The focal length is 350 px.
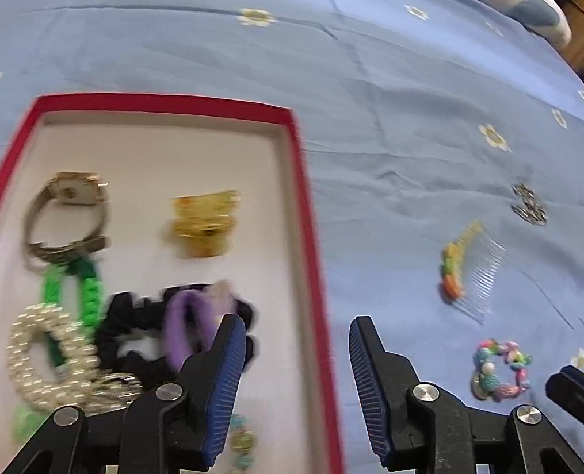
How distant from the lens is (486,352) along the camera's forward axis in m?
0.226

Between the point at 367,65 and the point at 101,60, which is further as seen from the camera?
the point at 367,65

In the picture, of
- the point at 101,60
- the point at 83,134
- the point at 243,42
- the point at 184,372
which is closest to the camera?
the point at 184,372

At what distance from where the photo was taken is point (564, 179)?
406 mm

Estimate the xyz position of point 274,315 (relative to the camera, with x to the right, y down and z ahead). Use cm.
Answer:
(-1.1, 4.6, 20.6)

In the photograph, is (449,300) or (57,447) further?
(449,300)

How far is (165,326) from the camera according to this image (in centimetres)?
16.4

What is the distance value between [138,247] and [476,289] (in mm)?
254

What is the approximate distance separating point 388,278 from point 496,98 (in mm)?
396

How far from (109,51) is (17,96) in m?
0.102

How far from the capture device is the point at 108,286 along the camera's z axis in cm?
18.7

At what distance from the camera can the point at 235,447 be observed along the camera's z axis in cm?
15.9

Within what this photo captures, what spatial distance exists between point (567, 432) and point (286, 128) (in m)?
0.361

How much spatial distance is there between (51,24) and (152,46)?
0.483ft

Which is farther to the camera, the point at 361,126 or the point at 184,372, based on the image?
the point at 361,126

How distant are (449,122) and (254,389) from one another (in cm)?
34.8

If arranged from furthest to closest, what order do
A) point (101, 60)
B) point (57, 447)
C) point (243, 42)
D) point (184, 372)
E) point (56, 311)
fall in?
1. point (243, 42)
2. point (101, 60)
3. point (56, 311)
4. point (184, 372)
5. point (57, 447)

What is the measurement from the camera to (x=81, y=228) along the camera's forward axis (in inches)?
7.80

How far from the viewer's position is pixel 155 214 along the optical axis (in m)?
0.218

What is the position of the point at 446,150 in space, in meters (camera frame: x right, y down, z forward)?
(0.162, -0.090, 0.339)

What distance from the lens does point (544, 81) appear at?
0.595 meters

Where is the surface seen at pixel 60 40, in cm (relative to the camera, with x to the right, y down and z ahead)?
(-24.6, -20.8, 27.4)

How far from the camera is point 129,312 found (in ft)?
0.534
